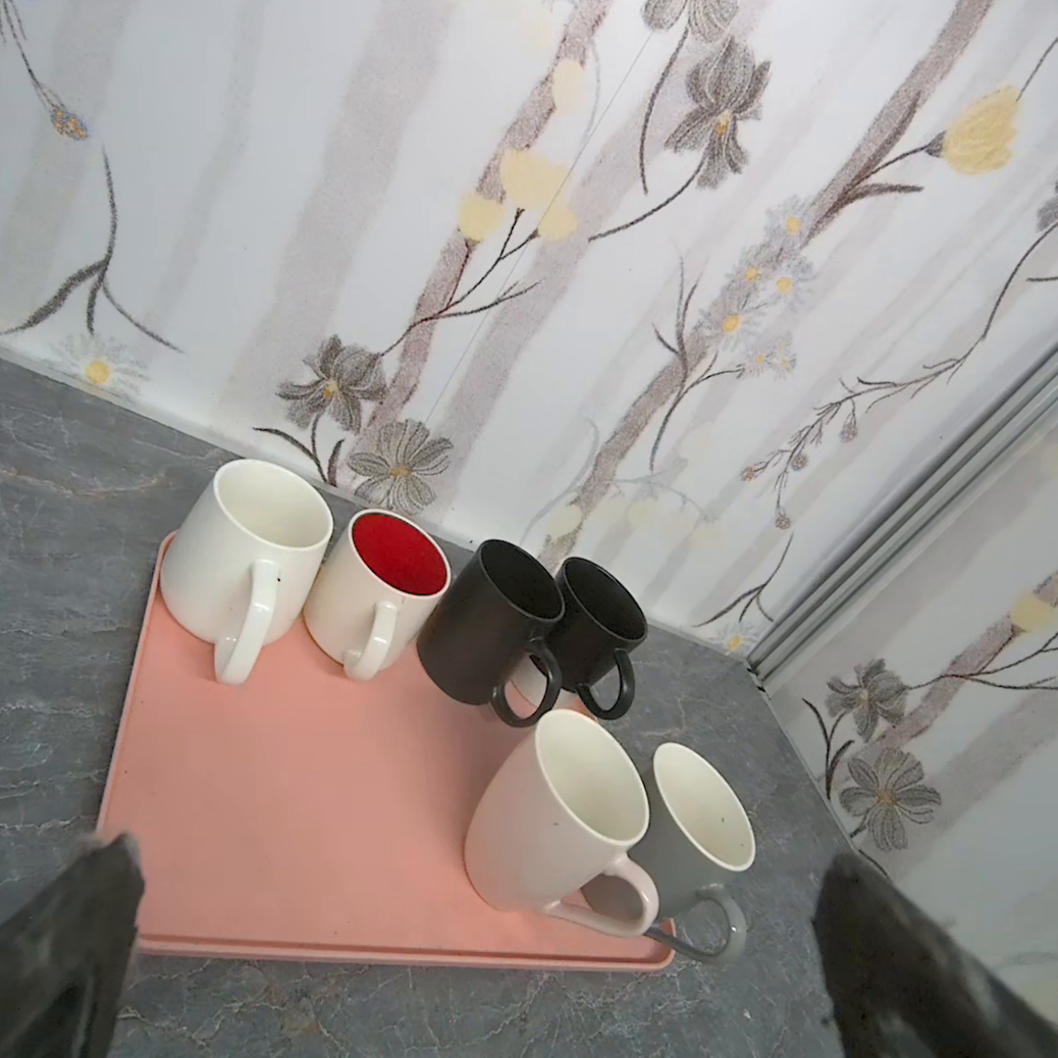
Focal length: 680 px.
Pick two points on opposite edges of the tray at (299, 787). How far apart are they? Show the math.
Physical size ~ 19.1 cm
Opposite edges: (368, 961), (431, 682)
Size in pixels = sqrt((431 - 368)**2 + (961 - 682)**2) = 286 px
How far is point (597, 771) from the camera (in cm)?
42.9
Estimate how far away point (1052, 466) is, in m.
0.761
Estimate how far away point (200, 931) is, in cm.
32.0
